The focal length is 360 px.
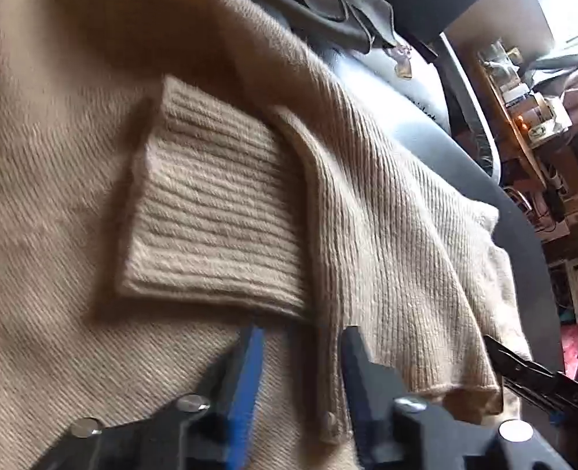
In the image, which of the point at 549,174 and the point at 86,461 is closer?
the point at 86,461

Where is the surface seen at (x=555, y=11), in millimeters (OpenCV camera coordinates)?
(1156, -995, 1014)

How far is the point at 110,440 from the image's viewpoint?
0.228 feet

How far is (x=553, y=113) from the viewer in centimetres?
123.9

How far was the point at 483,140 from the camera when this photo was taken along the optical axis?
2.518 ft

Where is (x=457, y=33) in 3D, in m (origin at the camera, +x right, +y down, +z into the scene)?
(0.666, -0.811, 1.155)

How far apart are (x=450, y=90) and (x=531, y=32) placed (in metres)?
0.826

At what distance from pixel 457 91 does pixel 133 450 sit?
1024 millimetres

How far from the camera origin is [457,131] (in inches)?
33.83

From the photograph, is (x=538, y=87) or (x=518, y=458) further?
(x=538, y=87)

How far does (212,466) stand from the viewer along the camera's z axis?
0.069 metres

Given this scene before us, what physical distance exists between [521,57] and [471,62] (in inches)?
11.32

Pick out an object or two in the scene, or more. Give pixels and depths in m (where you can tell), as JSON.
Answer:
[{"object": "cluttered shelf", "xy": [541, 115], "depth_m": 1.214}, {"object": "cream knit sweater", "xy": [19, 161]}]

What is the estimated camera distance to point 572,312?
2199mm

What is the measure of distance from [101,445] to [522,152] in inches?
57.80

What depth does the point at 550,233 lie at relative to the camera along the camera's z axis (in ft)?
5.860

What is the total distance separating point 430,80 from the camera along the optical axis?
803 millimetres
